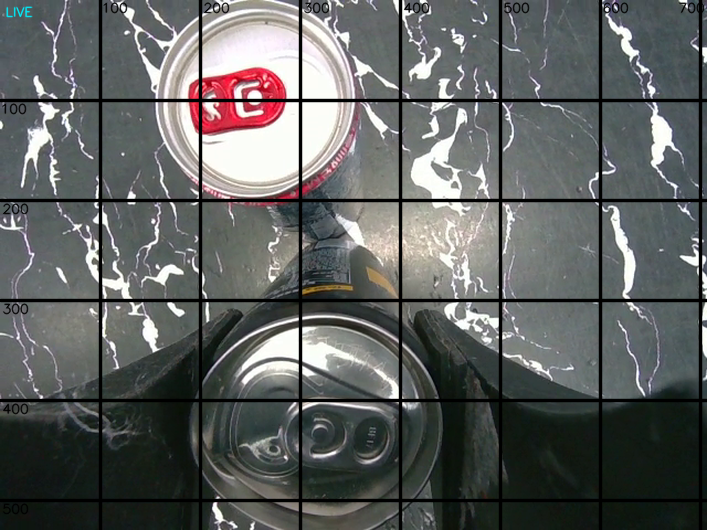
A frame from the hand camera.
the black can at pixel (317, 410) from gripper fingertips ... 0.06 m
